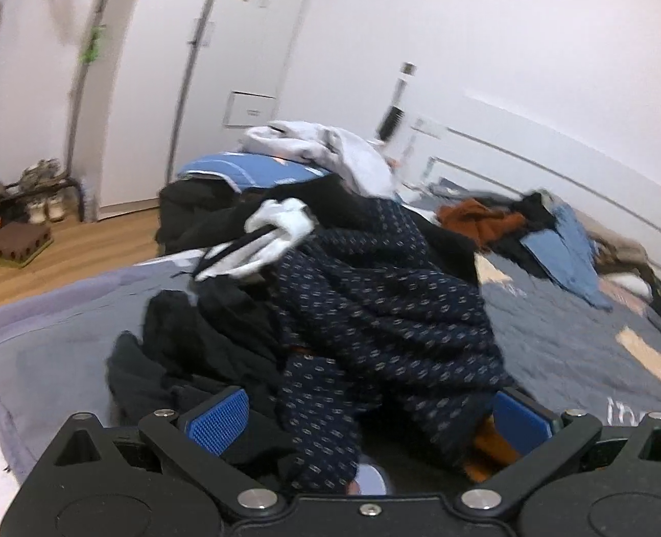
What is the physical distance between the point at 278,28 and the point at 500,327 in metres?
2.180

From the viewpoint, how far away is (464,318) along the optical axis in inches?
12.67

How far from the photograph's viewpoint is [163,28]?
138.7 cm

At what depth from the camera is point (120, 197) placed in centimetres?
168.1

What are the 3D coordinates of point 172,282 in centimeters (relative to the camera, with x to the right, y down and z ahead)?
(-21.6, 1.6, 49.0)

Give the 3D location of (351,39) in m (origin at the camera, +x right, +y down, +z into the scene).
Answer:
(0.091, -1.373, 1.984)

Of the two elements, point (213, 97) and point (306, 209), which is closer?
point (306, 209)

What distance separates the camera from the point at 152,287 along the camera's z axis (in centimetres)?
46.8

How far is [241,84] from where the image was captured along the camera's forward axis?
200.4cm

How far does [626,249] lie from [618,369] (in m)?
0.966

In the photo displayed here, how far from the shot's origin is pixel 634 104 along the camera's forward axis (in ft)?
4.205

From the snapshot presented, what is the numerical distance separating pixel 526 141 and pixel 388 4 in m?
1.133

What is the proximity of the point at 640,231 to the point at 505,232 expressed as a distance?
969mm

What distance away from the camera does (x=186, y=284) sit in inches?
19.13

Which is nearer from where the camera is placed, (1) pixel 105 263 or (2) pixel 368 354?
(2) pixel 368 354

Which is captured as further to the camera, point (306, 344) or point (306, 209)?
point (306, 209)

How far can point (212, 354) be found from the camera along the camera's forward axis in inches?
10.59
